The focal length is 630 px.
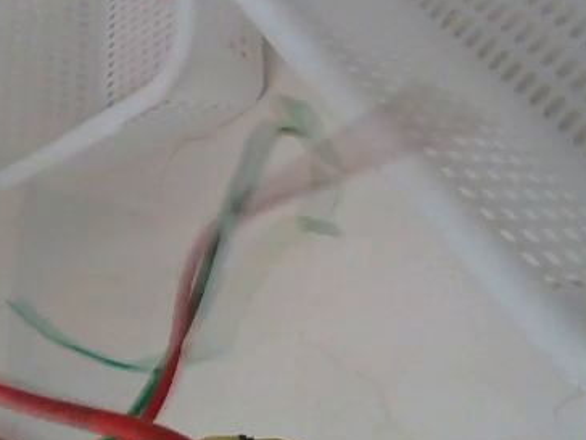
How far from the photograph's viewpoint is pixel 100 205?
0.528 m

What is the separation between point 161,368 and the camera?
0.442 metres

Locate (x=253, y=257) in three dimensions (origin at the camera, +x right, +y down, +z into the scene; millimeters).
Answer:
(-26, 24, 404)

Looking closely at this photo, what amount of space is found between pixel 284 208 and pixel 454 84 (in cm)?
12.9

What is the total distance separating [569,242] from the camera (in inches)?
8.97

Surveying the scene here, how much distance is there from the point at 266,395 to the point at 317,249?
0.094 m

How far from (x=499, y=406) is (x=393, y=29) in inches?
7.55

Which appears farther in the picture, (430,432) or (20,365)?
(20,365)

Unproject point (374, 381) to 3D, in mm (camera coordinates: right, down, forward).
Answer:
(42, 85, 334)

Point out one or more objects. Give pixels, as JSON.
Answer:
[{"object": "red cable", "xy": [52, 411]}]

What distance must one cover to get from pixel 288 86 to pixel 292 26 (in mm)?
144

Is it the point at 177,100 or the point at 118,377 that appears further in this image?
the point at 118,377

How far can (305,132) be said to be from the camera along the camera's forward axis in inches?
15.60

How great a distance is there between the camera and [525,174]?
0.861 feet

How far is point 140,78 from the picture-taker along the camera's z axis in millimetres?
512

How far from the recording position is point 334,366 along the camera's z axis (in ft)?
1.153

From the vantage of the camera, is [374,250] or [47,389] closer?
[374,250]

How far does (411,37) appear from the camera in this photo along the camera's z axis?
33.8 cm
